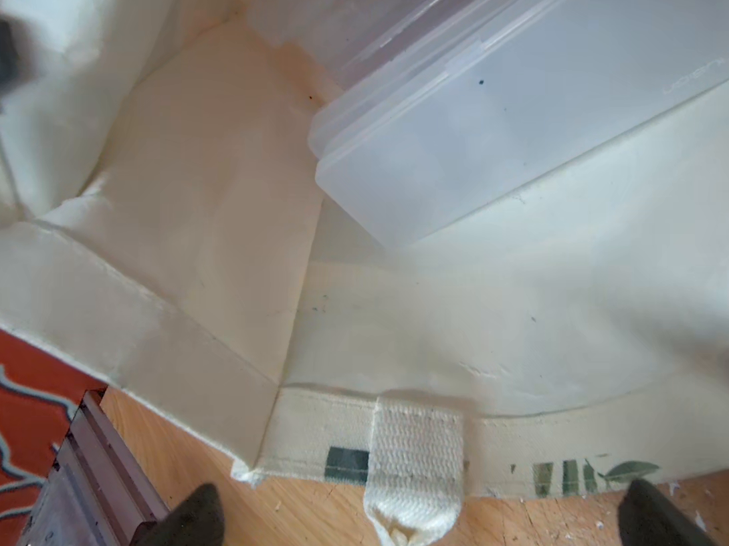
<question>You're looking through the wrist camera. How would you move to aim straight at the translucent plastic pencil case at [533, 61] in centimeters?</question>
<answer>right 3.7, up 7.3</answer>
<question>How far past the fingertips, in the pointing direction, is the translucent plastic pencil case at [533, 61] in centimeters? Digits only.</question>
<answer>10.8</answer>
